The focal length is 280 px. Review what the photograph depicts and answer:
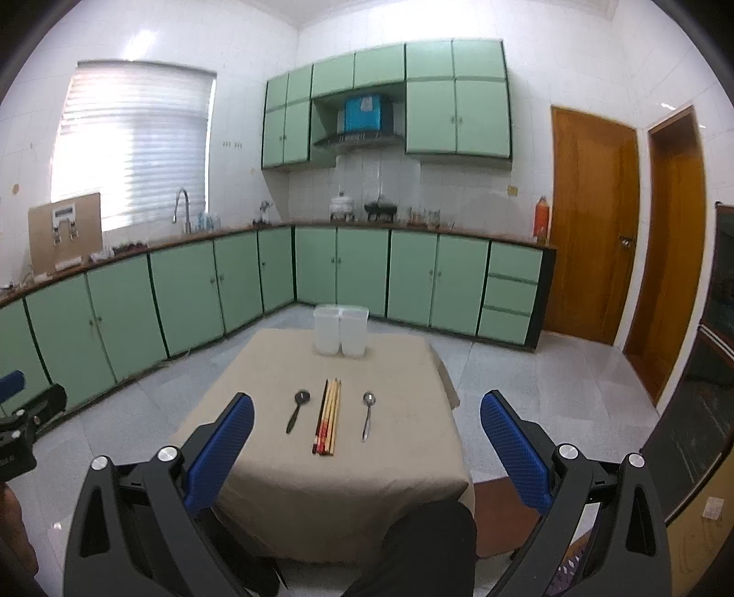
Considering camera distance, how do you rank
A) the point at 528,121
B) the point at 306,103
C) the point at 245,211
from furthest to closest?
the point at 245,211 → the point at 306,103 → the point at 528,121

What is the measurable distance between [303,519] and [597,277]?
8.673 ft

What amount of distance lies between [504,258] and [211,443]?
196.0 cm

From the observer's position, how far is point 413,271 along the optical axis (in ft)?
6.762

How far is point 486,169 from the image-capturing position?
2028 mm

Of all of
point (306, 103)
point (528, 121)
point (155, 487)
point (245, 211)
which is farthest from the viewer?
point (245, 211)

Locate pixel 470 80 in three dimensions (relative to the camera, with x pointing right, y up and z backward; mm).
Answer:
(759, 1698, -1434)

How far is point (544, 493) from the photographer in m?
0.063

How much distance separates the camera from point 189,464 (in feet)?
0.225

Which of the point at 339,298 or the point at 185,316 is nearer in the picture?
the point at 185,316

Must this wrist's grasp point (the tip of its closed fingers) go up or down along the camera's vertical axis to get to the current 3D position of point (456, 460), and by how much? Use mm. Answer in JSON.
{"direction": "down", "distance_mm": 235}

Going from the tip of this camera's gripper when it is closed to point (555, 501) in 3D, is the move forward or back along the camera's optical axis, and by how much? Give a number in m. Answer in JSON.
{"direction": "back", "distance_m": 0.077}

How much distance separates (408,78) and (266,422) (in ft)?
7.836

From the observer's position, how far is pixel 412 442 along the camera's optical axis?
0.495m

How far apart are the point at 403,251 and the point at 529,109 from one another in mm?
1755

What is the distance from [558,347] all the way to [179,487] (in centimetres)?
247.0

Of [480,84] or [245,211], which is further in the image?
[245,211]

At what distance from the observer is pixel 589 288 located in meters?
1.895

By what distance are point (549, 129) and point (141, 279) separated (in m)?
3.200

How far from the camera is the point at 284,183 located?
2887mm

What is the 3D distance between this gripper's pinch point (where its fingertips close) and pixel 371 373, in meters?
0.608

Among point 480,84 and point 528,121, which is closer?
point 480,84

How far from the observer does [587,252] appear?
182.2 centimetres

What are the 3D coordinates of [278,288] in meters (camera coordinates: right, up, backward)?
(-0.786, 0.214, -2.429)

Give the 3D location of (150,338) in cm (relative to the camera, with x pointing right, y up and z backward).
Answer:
(-135.8, -16.3, -138.0)

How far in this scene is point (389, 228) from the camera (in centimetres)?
203.8

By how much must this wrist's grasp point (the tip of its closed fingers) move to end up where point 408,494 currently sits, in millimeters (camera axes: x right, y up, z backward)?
(69, -275, -277)
